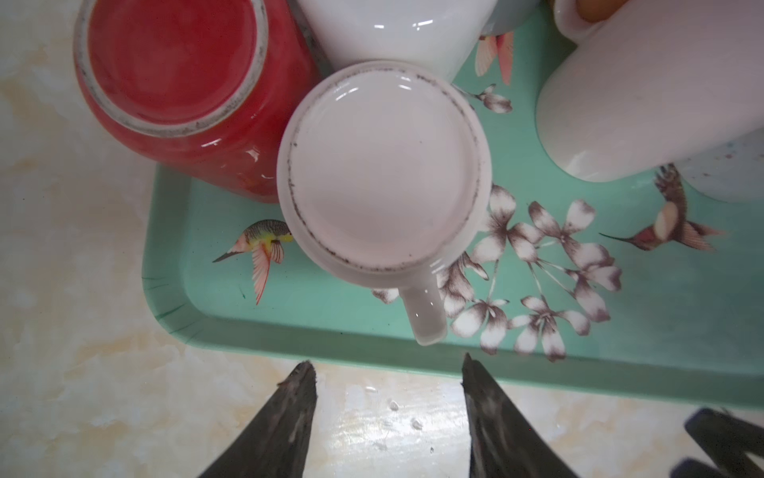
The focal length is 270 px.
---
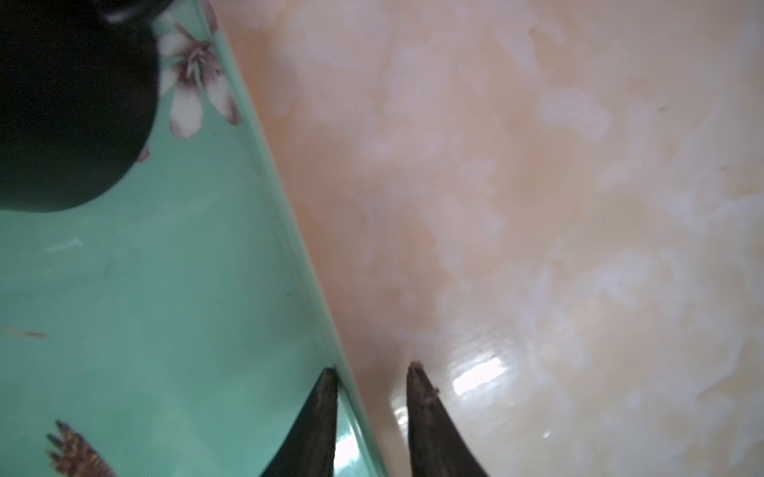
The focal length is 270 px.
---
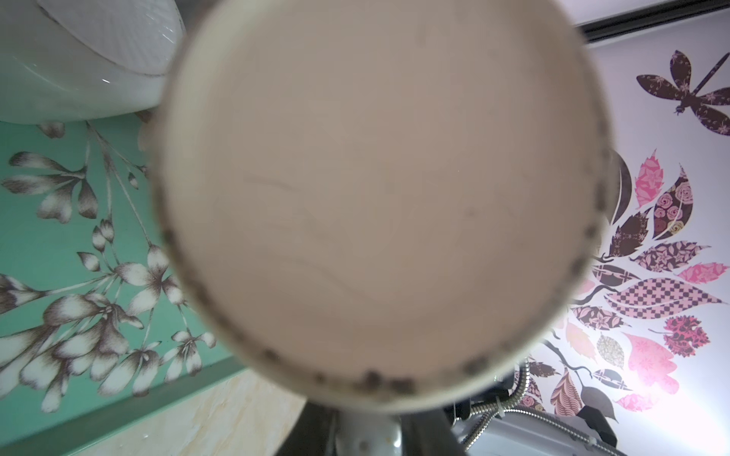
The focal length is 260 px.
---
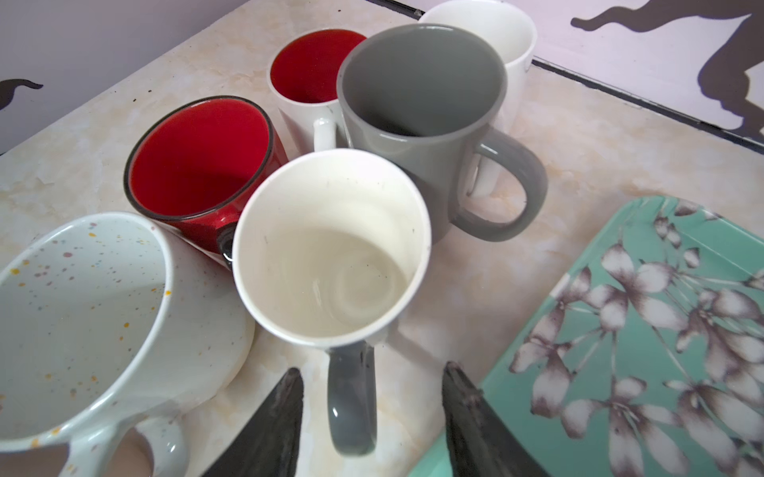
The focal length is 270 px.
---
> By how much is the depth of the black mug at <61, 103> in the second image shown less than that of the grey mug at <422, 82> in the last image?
3.2 inches
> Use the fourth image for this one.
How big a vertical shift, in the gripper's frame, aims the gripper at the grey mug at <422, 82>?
3.5 inches up
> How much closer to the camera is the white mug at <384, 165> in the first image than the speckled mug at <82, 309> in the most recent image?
1.7 inches
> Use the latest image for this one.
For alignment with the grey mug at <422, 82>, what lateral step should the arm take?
1.1 inches right
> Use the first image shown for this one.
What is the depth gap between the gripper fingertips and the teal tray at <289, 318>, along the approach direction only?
2.8 inches
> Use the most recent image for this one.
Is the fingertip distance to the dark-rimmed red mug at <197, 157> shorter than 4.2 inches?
no
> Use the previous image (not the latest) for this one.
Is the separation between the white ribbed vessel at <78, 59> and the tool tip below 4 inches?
no
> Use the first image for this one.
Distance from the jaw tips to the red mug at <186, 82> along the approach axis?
1.6 inches
